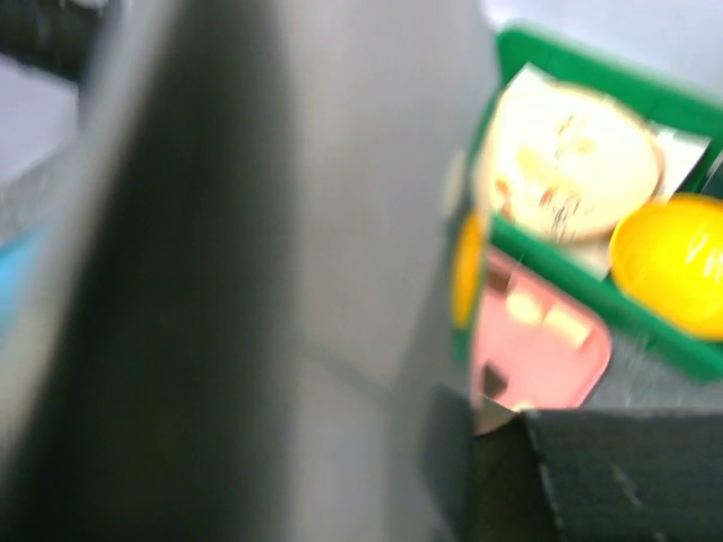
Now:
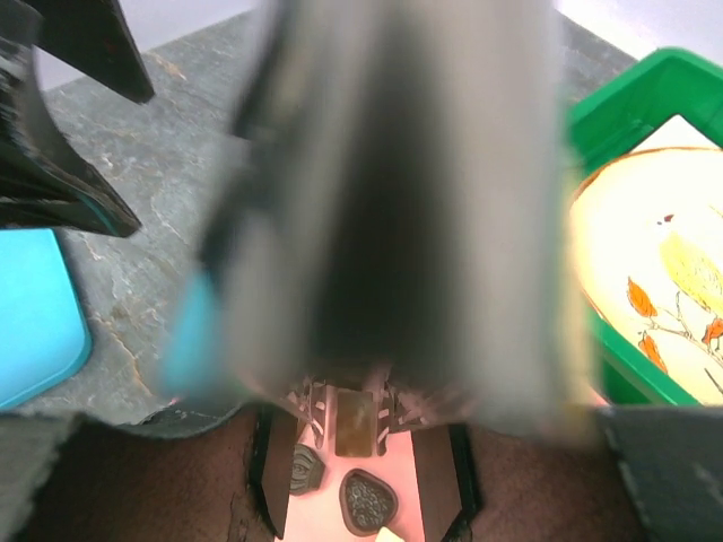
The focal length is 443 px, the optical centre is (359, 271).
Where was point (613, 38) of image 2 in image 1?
[493, 18]
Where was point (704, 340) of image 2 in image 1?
[540, 205]
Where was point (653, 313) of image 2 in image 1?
[510, 193]
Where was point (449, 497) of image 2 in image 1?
on the gripper
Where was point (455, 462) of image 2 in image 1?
on the gripper
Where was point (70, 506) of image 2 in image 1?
on the gripper
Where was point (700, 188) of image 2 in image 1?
[541, 112]
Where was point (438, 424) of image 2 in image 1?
on the gripper
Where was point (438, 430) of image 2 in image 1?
on the gripper
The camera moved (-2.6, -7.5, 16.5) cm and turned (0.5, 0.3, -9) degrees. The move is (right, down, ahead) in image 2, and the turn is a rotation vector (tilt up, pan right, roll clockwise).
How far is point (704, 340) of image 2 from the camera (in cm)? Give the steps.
In image 1: (540, 205)
Lens distortion: small
Without the rotation = (540, 205) rotated by (-0.5, -0.3, 9) degrees = (545, 238)
Disparity in x = 545 - 704 = -159 px
Pixels from centre = 545 - 359 = 186 px
Depth = (focal length · move right - pixels from centre · move ahead) / disparity = (443 · (-2.6) - 186 · 16.5) / (-159) = (-1151.8 - 3069) / (-159) = -4220.8 / (-159) = 26.5 cm
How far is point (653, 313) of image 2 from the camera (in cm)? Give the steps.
In image 1: (510, 193)
Lens distortion: small
Without the rotation = (510, 193) rotated by (-0.5, -0.3, 9) degrees = (517, 221)
Disparity in x = 517 - 653 = -136 px
Pixels from centre = 517 - 359 = 158 px
Depth = (focal length · move right - pixels from centre · move ahead) / disparity = (443 · (-2.6) - 158 · 16.5) / (-136) = (-1151.8 - 2607) / (-136) = -3758.8 / (-136) = 27.6 cm
